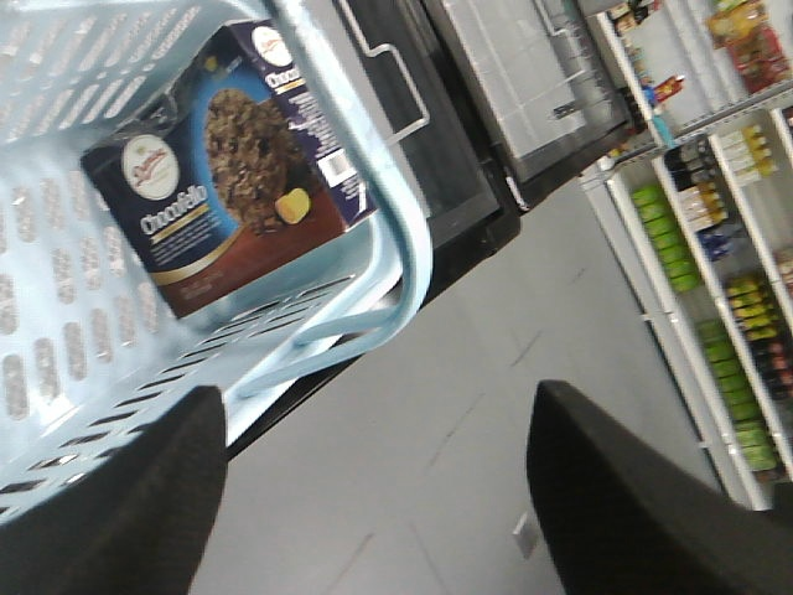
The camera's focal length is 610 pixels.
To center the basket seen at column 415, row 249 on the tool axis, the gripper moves 0.012 m to the right and 0.006 m up.
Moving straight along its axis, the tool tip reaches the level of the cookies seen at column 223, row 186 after 0.241 m.
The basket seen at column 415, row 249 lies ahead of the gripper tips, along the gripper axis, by 0.083 m.
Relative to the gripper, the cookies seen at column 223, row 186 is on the left.
